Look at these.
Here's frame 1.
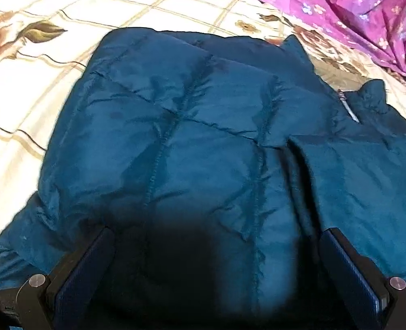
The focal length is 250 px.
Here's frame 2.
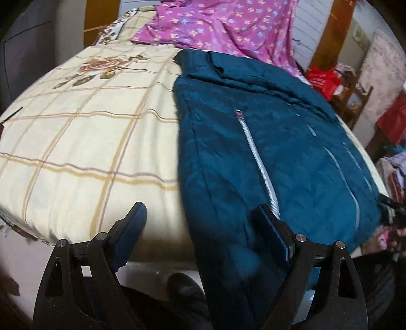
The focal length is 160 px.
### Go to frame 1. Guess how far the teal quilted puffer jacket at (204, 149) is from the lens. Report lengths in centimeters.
15.1

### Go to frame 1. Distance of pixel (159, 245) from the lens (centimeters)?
11.9

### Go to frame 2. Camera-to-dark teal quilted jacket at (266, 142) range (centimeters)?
19.4

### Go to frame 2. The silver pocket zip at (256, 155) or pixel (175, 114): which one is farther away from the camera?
pixel (175, 114)

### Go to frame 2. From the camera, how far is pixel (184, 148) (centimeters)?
14.8

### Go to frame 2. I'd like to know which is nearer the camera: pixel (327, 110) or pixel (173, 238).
pixel (173, 238)

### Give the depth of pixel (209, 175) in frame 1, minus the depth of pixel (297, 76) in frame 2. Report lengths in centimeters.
-75.5

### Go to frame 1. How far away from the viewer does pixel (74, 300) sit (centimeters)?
6.9

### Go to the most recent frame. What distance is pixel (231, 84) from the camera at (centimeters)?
28.0

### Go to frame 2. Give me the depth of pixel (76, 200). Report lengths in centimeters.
10.7

